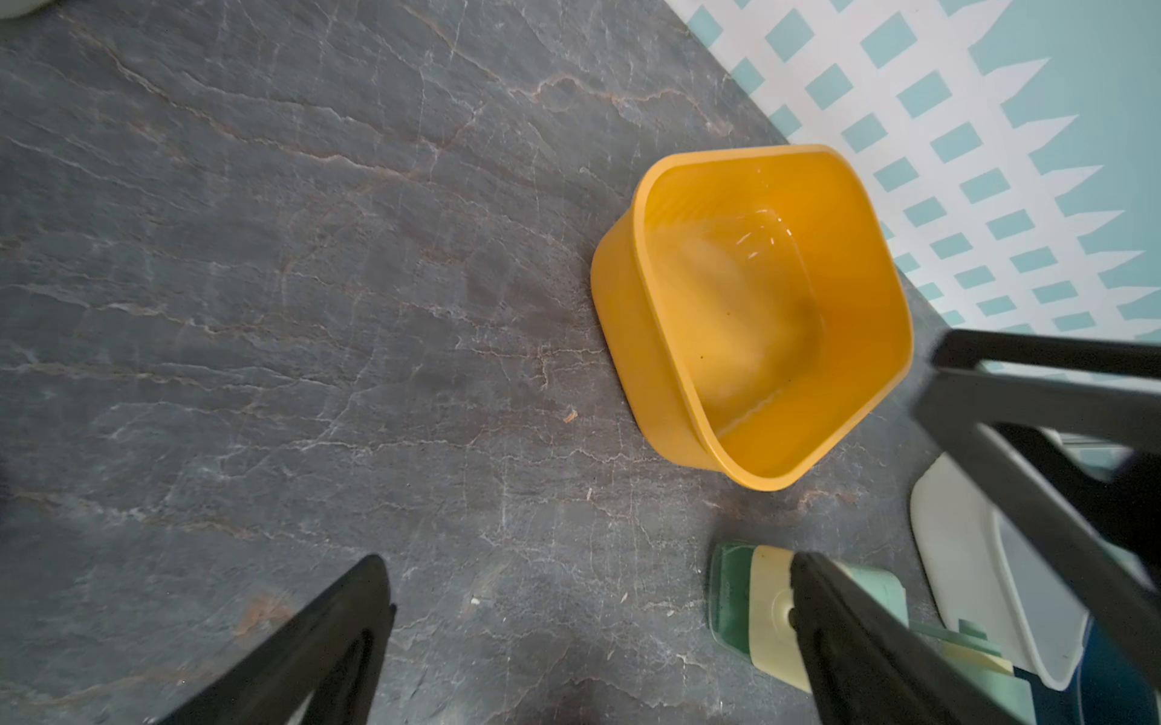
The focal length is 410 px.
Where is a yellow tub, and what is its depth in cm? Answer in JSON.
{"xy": [747, 293], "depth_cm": 30.9}
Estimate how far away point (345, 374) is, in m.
0.168
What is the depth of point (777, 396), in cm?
29.9
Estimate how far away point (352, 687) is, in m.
0.085
